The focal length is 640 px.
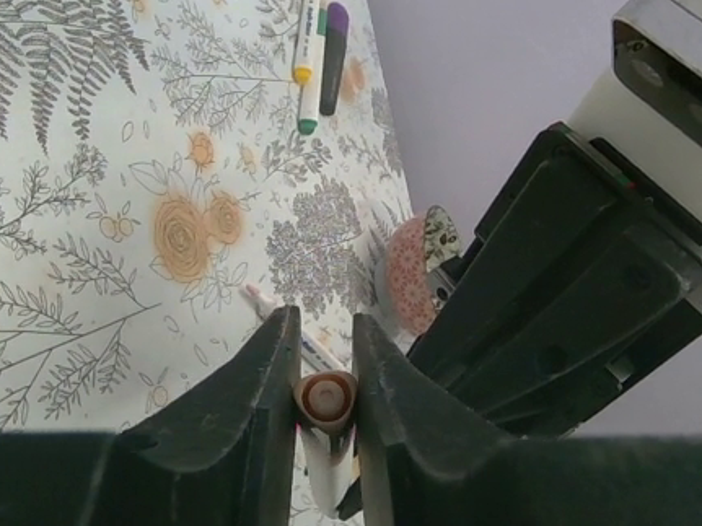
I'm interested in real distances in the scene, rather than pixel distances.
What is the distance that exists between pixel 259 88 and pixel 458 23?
1.078ft

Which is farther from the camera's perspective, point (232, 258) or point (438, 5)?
point (438, 5)

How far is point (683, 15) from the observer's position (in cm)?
14.2

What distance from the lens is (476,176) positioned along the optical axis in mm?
670

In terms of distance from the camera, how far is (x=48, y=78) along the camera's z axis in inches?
9.85

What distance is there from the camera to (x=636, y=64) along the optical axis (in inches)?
6.28

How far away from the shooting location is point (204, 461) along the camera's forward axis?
64 millimetres

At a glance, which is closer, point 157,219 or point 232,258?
point 157,219

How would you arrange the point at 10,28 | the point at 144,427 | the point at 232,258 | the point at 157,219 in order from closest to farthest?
the point at 144,427
the point at 10,28
the point at 157,219
the point at 232,258

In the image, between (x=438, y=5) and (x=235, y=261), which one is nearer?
(x=235, y=261)

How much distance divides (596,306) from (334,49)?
1.235 feet

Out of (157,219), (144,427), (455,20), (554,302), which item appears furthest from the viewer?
(455,20)

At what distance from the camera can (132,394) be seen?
26.4 cm

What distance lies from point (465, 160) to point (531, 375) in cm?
50.9

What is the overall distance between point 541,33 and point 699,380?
369mm

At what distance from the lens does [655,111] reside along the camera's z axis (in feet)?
0.571

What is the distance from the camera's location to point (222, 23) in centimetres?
37.8

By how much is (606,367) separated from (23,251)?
20.4 cm

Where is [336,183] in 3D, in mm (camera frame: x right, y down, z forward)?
(-11, -61, 489)

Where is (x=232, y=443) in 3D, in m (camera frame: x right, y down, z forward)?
(-0.014, 0.021, 0.074)

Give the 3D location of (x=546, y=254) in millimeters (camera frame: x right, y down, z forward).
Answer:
(56, -2, 184)

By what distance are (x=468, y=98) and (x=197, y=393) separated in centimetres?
61.6

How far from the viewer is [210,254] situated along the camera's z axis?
1.079 feet
